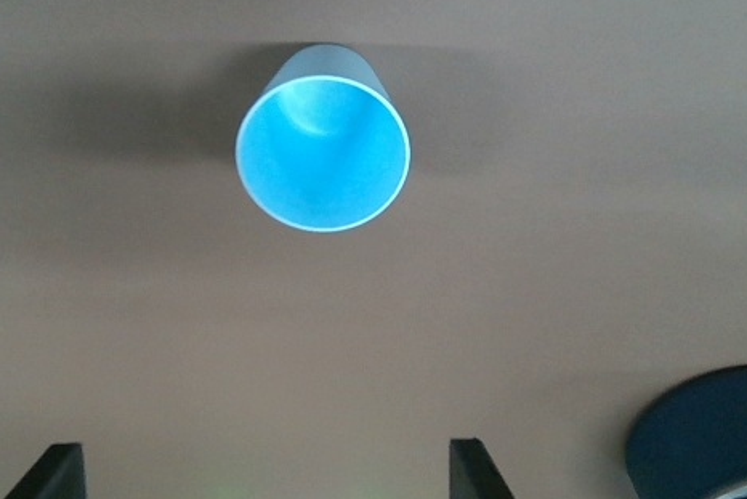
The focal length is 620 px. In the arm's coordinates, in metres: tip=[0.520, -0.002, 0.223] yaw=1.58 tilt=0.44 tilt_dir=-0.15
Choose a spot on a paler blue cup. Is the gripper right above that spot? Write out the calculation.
Paler blue cup: at (323, 146)
Spot straight below the gripper: (315, 120)
Gap right in the image ≈ 0.005 m
Gap up in the image ≈ -0.013 m
Image right, in the arm's axes = (cos(yaw), sin(yaw)) = (cos(1.58), sin(1.58)) = (-0.009, 1.000)
Image up, in the arm's axes = (-sin(yaw), cos(yaw)) = (-1.000, -0.009)
Move = gap right × image right + gap up × image up = 0.005 × (-0.009, 1.000) + (-0.013) × (-1.000, -0.009) = (0.013, 0.005) m
New position = tip + move = (0.520, -0.002) + (0.013, 0.005) = (0.533, 0.003) m
Distance to move = √(0.013² + 0.005²) = 0.014 m
Lined up (within 0.02 m)? 0.014 < 0.02, so yes
